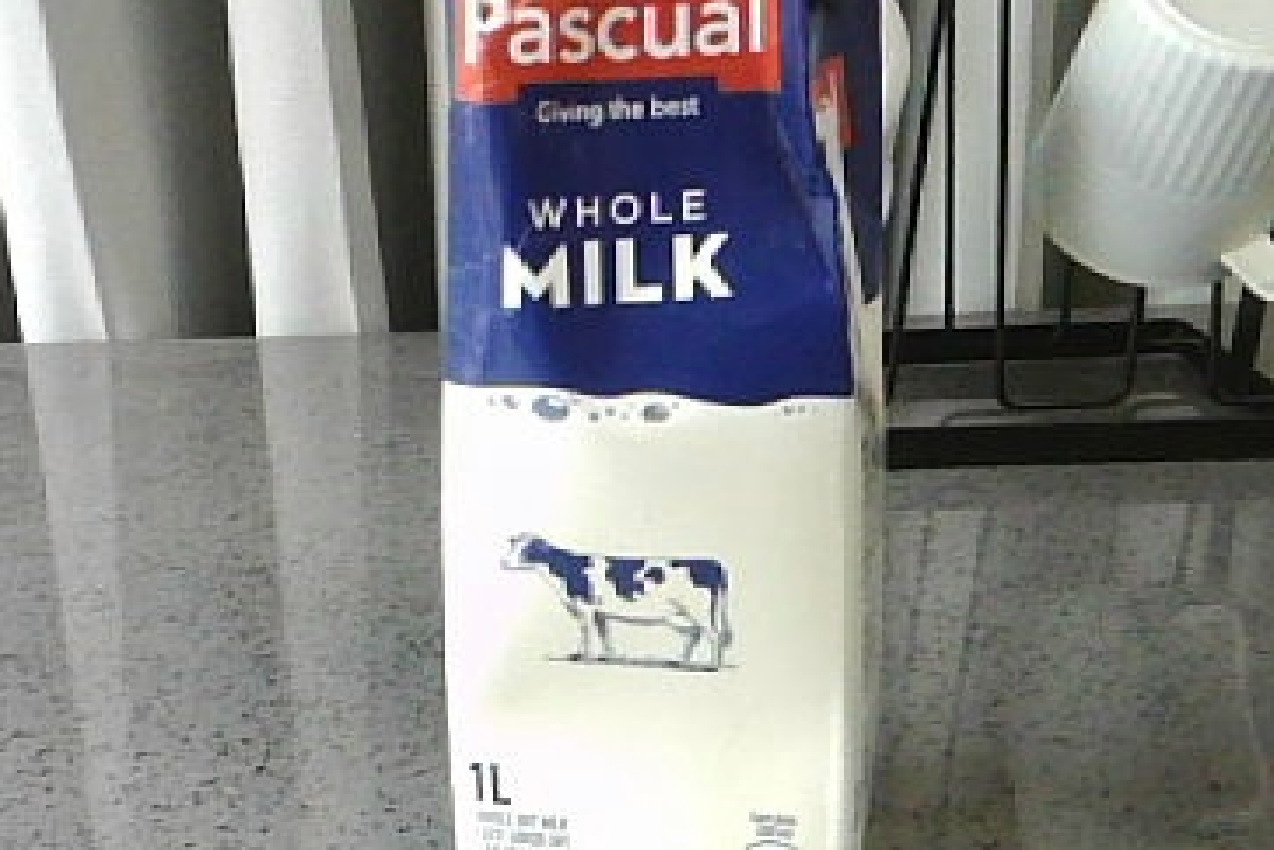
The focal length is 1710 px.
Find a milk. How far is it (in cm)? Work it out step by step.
Pixel: (666, 421)
Edge pixels: (442, 407), (862, 407)
Span in pixels = 862 - 442 = 420 px
Real span ~ 6.7 cm
Distance = focal length * real span / span in pixels = 1710 * 6.7 / 420 = 27.3 cm
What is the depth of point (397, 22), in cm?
75.1
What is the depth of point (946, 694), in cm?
41.7
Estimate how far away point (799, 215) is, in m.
0.266
